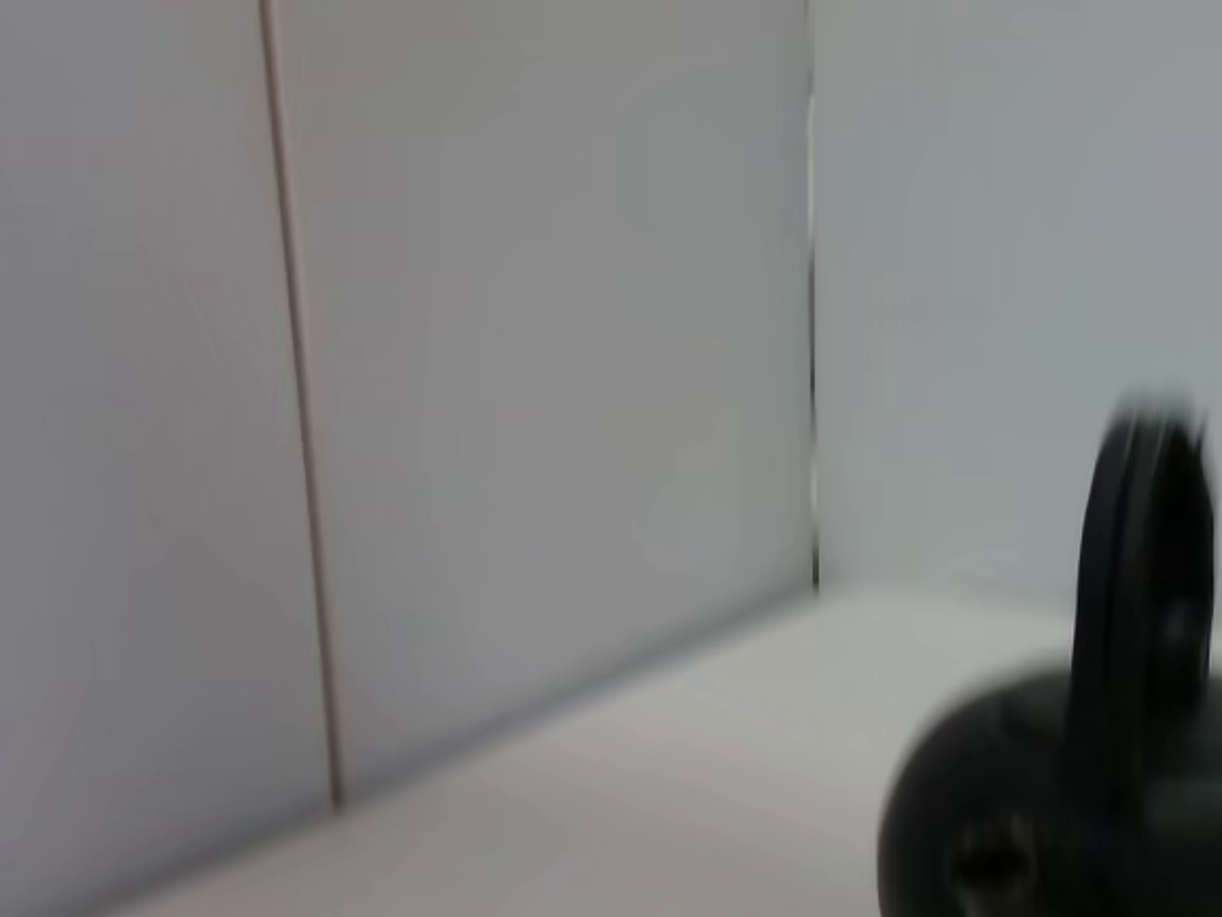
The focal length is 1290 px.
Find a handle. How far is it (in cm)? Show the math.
Pixel: (1148, 550)
Edges: (1126, 805), (1163, 412)
Apparent size = sqrt((1163 - 1126)**2 + (805 - 412)**2) = 395 px
Physical size ~ 9.3 cm
Distance from the camera = focal length * physical size / apparent size = 1290 * 9.3 / 395 = 30.4 cm
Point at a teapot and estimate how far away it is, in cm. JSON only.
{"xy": [1119, 837], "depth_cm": 27.3}
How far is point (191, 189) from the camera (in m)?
0.434
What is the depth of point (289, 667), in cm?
48.5
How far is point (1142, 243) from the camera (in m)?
0.705
